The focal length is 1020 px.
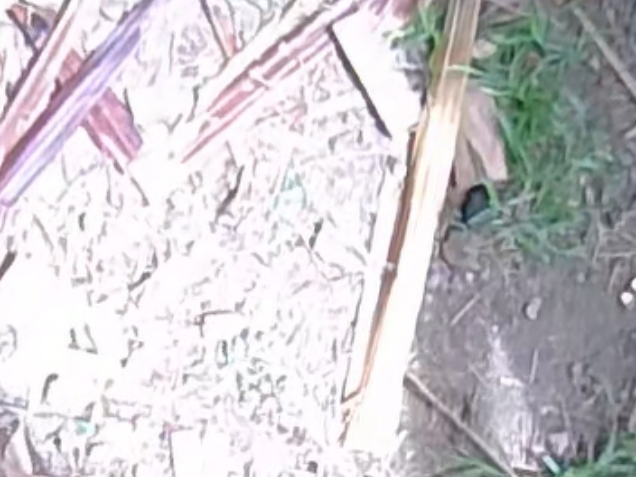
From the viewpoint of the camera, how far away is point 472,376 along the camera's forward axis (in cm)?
86.2

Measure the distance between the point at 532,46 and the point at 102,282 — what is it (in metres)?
0.416

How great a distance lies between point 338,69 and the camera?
880 millimetres

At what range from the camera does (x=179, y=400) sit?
849mm

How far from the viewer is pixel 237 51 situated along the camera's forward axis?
34.70 inches

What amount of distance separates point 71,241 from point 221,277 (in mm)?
126

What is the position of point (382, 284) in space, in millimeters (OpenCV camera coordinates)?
(55, 39, 862)

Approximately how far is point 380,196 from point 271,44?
0.159 meters

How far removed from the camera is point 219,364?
2.799 ft

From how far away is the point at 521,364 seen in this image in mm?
870

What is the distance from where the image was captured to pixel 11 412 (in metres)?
0.845

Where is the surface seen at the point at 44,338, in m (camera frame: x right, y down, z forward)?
(-0.225, 0.083, 0.847)

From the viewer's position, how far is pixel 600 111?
88.7 centimetres

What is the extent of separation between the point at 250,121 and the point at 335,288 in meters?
0.158

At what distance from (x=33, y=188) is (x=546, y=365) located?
459 millimetres

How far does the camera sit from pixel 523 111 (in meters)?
0.866

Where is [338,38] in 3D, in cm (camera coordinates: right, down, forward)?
(1.8, -17.0, 88.0)

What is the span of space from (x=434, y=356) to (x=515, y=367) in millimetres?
73
